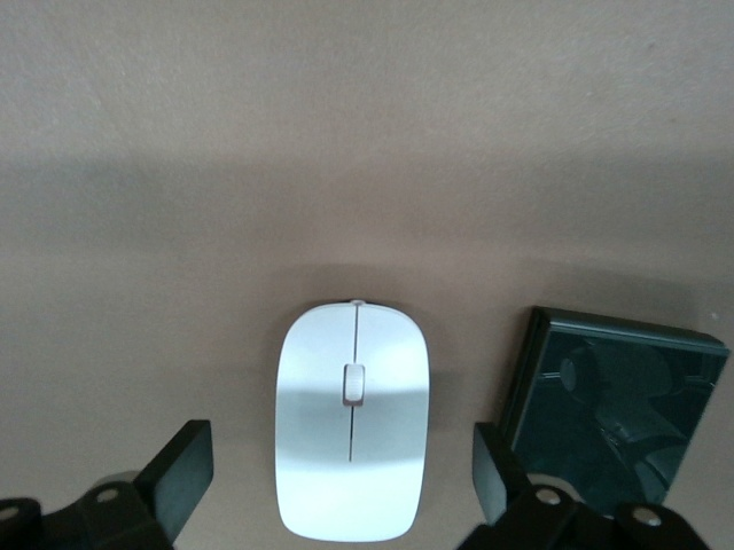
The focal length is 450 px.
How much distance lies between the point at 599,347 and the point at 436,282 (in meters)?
0.065

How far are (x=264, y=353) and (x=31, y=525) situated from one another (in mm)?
89

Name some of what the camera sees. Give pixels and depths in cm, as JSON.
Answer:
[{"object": "white mouse", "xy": [352, 435], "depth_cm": 16.0}, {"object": "phone", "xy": [613, 401], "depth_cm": 17.1}]

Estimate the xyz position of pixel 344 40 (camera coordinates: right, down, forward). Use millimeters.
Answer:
(-8, -78, 144)

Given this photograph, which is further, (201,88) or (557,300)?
(557,300)

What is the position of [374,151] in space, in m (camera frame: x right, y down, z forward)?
(0.001, -0.045, 0.154)

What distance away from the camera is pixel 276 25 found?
14.2 centimetres

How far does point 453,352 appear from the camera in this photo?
0.177m

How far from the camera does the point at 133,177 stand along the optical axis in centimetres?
15.6

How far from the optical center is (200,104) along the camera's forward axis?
149 mm

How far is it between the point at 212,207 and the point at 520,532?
136 millimetres

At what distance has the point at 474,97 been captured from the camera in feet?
0.490

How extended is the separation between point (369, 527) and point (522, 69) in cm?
18.0

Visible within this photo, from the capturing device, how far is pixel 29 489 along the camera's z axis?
0.194 meters

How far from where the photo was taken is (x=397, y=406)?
0.158 meters

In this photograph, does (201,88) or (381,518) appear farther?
(381,518)

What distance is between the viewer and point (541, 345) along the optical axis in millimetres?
165

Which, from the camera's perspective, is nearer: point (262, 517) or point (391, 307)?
point (391, 307)
